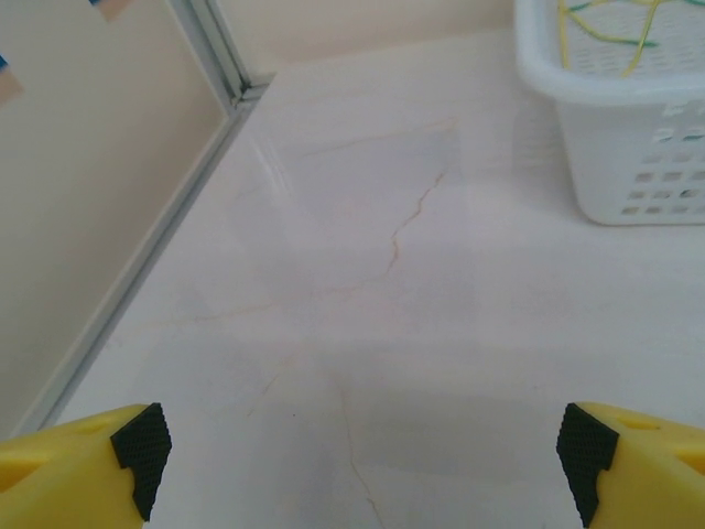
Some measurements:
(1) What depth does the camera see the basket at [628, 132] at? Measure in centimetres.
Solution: The basket at [628, 132] sits about 17.1 cm away.
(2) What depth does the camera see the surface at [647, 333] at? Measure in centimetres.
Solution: The surface at [647, 333] sits about 19.4 cm away.
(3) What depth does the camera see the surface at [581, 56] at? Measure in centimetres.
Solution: The surface at [581, 56] sits about 34.4 cm away.
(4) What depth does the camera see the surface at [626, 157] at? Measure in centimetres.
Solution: The surface at [626, 157] sits about 18.4 cm away.
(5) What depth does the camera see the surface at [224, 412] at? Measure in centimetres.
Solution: The surface at [224, 412] sits about 22.3 cm away.
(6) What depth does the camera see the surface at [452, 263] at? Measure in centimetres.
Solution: The surface at [452, 263] sits about 24.9 cm away.
